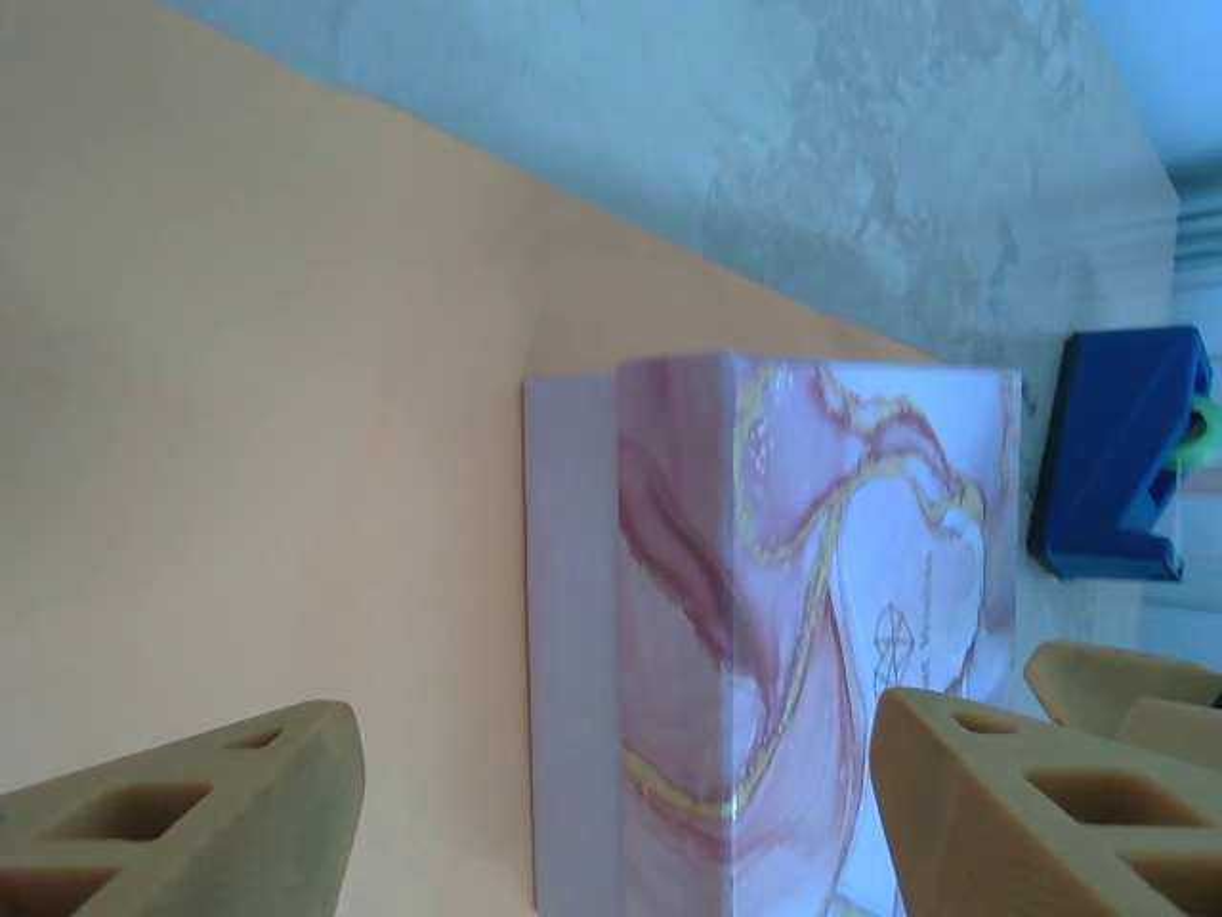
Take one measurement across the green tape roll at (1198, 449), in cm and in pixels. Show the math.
Actual size ≈ 4.0 cm
Edges: (1195, 398), (1195, 467)
Size in pixels = 467 - 398 = 69 px
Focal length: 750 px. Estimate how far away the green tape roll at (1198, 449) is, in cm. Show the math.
Depth = focal length * actual size / size in pixels = 750 * 4.0 / 69 = 43.5 cm
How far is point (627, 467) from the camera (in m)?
0.16
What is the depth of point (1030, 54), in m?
0.42
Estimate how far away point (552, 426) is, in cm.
18.2
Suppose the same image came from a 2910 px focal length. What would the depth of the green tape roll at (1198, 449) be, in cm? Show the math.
Depth = focal length * actual size / size in pixels = 2910 * 4.0 / 69 = 168.7 cm
